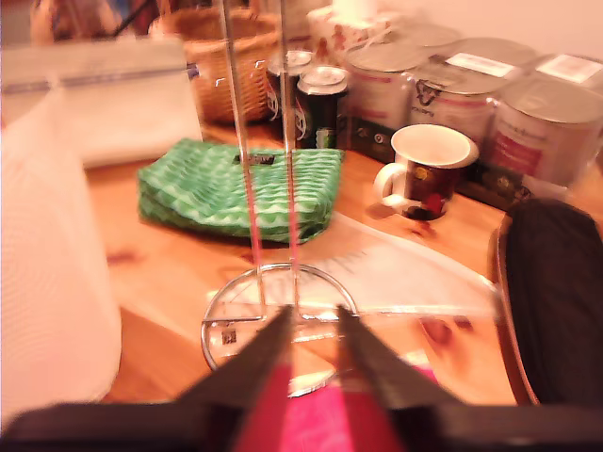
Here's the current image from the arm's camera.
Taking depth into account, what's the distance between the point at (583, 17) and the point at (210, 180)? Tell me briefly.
Best guess: 503 mm.

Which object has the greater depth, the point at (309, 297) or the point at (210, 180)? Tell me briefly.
The point at (210, 180) sits farther back.

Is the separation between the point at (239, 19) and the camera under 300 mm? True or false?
False

